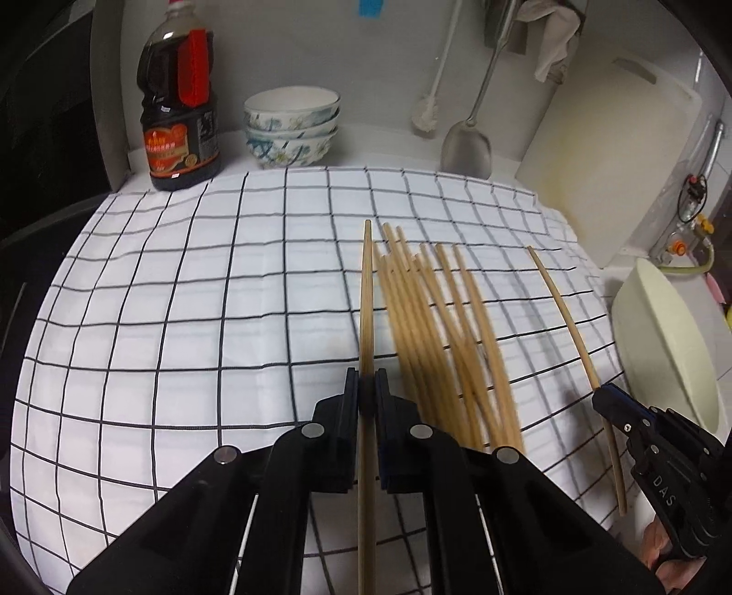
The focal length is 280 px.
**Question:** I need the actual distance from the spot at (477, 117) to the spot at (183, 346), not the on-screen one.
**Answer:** 536 millimeters

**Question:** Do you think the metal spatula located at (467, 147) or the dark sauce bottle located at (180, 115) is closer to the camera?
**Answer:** the dark sauce bottle

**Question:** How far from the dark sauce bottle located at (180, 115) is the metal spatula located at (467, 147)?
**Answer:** 377 millimeters

